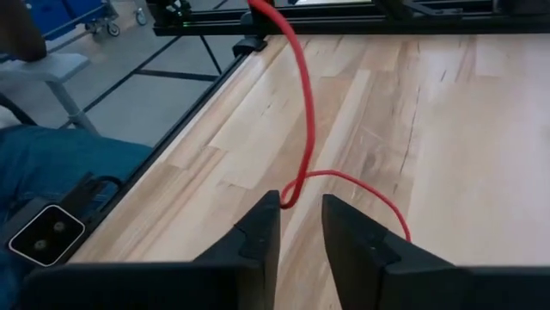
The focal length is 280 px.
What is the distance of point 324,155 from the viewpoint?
0.914ft

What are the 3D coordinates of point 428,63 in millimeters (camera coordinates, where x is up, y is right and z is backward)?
(116, 189, -343)

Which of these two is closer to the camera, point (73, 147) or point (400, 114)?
point (400, 114)

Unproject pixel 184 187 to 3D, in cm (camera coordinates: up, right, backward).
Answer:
(-3.2, -9.6, -28.9)

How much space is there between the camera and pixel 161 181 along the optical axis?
30.2cm

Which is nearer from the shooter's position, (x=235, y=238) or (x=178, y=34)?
(x=235, y=238)

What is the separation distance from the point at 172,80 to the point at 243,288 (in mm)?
2197

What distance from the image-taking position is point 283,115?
33.3 centimetres

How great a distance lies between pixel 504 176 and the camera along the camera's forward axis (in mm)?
223

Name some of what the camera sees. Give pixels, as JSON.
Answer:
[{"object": "thin red cord", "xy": [309, 113]}]

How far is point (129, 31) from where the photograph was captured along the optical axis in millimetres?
2969

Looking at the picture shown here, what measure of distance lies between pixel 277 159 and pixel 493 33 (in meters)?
0.33

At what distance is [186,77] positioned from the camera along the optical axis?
6.580 ft

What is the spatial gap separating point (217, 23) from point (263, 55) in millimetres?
160

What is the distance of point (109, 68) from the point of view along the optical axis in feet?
7.90

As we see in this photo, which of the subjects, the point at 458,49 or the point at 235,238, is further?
the point at 458,49

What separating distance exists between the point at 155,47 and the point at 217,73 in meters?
0.99

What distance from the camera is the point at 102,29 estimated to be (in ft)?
9.42
